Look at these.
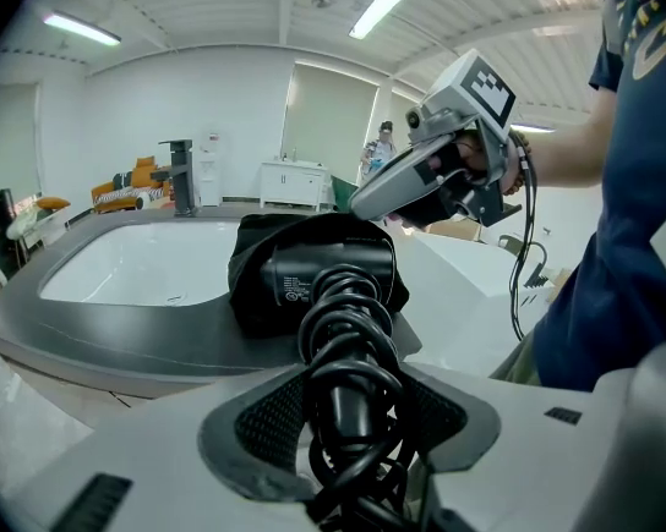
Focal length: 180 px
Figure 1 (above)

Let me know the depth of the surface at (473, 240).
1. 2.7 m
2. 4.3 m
1
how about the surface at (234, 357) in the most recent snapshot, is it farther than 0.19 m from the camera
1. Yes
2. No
2
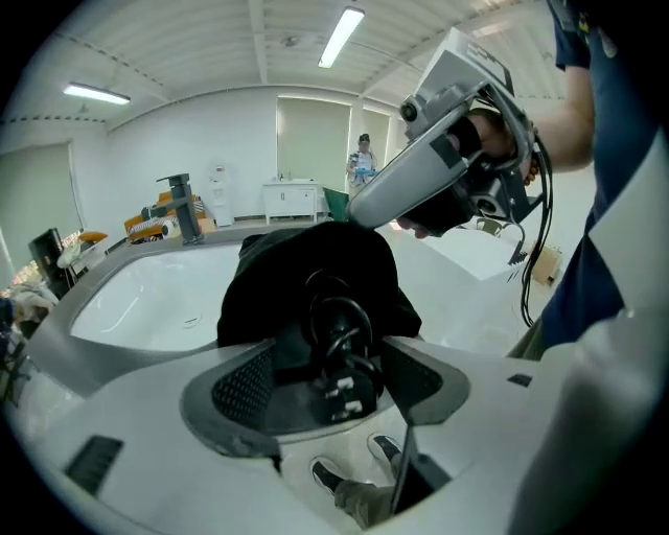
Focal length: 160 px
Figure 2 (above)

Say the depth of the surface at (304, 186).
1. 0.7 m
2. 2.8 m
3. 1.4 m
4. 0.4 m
2
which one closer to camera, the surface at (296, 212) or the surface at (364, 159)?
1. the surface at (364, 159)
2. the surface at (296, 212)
1
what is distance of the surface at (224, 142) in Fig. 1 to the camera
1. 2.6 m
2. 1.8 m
1
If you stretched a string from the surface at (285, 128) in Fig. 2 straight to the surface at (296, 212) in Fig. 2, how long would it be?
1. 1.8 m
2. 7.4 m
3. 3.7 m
1
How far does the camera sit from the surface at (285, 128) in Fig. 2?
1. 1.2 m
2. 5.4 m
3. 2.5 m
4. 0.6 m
3
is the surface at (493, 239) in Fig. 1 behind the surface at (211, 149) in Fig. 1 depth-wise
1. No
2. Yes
2
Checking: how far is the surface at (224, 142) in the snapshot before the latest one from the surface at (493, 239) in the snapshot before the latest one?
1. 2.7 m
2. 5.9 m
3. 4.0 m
2
